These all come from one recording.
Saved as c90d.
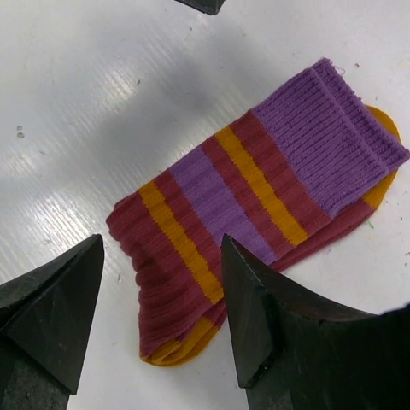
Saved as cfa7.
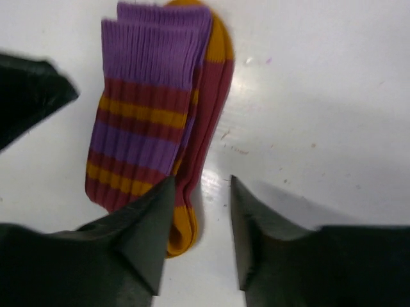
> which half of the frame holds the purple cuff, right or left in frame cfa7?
left
